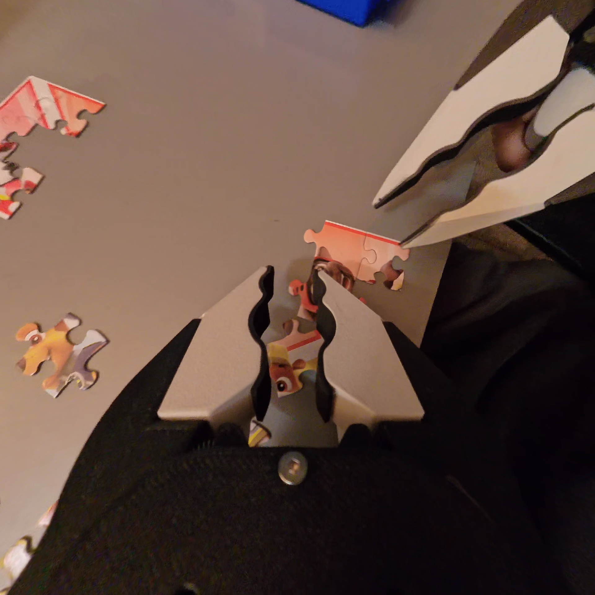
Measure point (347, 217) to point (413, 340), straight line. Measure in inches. ~4.0 inches
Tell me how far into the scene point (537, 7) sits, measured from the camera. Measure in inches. 4.4 inches, roughly.
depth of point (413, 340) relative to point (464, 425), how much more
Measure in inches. The gap is 4.2 inches.
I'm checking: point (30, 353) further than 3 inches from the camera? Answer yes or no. Yes
